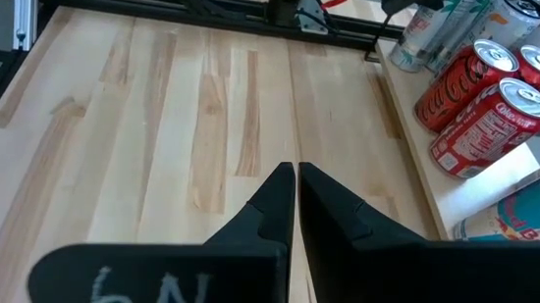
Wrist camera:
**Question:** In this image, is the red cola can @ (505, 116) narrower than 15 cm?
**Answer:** Yes

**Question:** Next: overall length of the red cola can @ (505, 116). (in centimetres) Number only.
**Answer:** 12.7

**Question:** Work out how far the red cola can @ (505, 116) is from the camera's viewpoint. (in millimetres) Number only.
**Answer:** 320

